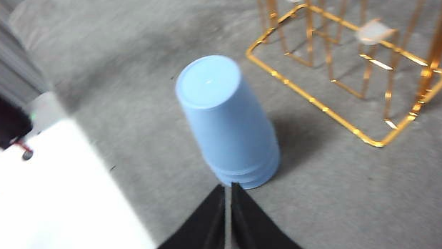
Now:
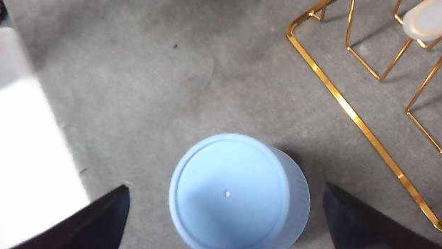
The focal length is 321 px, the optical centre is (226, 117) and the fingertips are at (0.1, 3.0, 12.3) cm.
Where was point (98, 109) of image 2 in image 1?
[121, 127]
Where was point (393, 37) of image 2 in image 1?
[314, 43]
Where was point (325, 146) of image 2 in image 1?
[284, 113]
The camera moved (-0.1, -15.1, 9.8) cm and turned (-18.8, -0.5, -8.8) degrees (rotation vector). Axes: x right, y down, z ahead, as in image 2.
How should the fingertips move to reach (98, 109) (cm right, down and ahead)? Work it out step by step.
Same point in image 1: (121, 127)
Lens distortion: small
With the camera's turn undone = (121, 127) rotated by (18.8, 0.5, 8.8) degrees = (127, 2)
Disparity in y = 2 - 109 = -107 px
Pixels from centre = 2 - 117 = -115 px
Depth = (focal length * move down - pixels from centre * move ahead) / disparity = (321 * (-15.1) - (-115) * 9.8) / (-107) = (-4847.1 - (-1127)) / (-107) = -3720.1 / (-107) = 34.8 cm
Right of the camera ~ -13.7 cm
Down from the camera ~ -0.8 cm
Offset = (right, down, depth) - fingertips = (-13.7, -0.8, 34.8) - (0.1, 3.0, 12.3) = (-13.8, -3.8, 22.5) cm
Would the fingertips close on that exact spot? no
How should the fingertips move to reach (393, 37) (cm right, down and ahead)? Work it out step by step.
Same point in image 1: (314, 43)
Lens distortion: small
With the camera's turn undone = (314, 43) rotated by (18.8, 0.5, 8.8) degrees = (350, -64)
Disparity in y = -64 - 37 = -101 px
Pixels from centre = -64 - 117 = -181 px
Depth = (focal length * move down - pixels from centre * move ahead) / disparity = (321 * (-15.1) - (-181) * 9.8) / (-101) = (-4847.1 - (-1773.8)) / (-101) = -3073.3 / (-101) = 30.4 cm
Right of the camera ~ 15.6 cm
Down from the camera ~ -7.5 cm
Offset = (right, down, depth) - fingertips = (15.6, -7.5, 30.4) - (0.1, 3.0, 12.3) = (15.5, -10.5, 18.1) cm
Would the fingertips close on that exact spot? no
